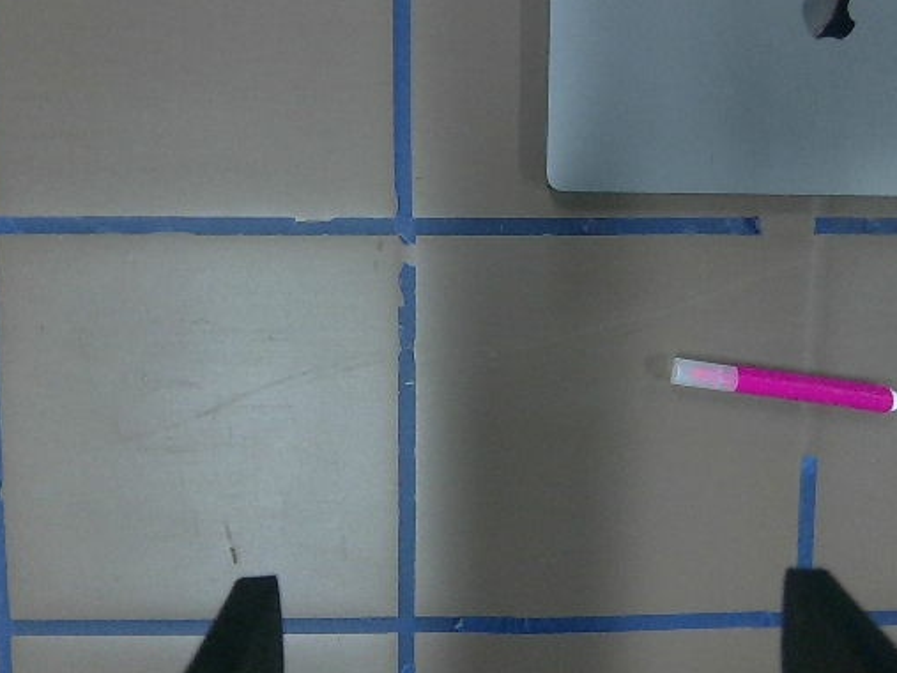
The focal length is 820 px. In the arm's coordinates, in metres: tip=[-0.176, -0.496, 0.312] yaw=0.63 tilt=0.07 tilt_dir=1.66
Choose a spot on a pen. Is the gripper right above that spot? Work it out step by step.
Pen: at (788, 383)
Going straight down, the gripper lands at: (470, 363)
Offset right in the image ≈ 0.183 m
Offset up in the image ≈ -0.015 m
Image right, in the arm's axes = (cos(yaw), sin(yaw)) = (cos(0.63), sin(0.63)) = (0.808, 0.589)
Image up, in the arm's axes = (-sin(yaw), cos(yaw)) = (-0.589, 0.808)
Move = offset right × image right + offset up × image up = 0.183 × (0.808, 0.589) + (-0.015) × (-0.589, 0.808) = (0.157, 0.096) m
Goal = tip + move = (-0.176, -0.496) + (0.157, 0.096) = (-0.019, -0.400) m
Length of the move = √(0.157² + 0.096²) = 0.184 m
Lined up (within 0.02 m)? 0.184 ≥ 0.02, so no
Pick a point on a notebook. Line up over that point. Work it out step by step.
Notebook: at (788, 25)
Going straight down, the gripper lands at: (470, 363)
Offset right in the image ≈ 0.180 m
Offset up in the image ≈ 0.186 m
Image right, in the arm's axes = (cos(yaw), sin(yaw)) = (cos(0.63), sin(0.63)) = (0.808, 0.589)
Image up, in the arm's axes = (-sin(yaw), cos(yaw)) = (-0.589, 0.808)
Move = offset right × image right + offset up × image up = 0.180 × (0.808, 0.589) + 0.186 × (-0.589, 0.808) = (0.036, 0.256) m
Goal = tip + move = (-0.176, -0.496) + (0.036, 0.256) = (-0.140, -0.240) m
Length of the move = √(0.036² + 0.256²) = 0.259 m
Lined up already (within 0.02 m)? 0.259 ≥ 0.02, so no
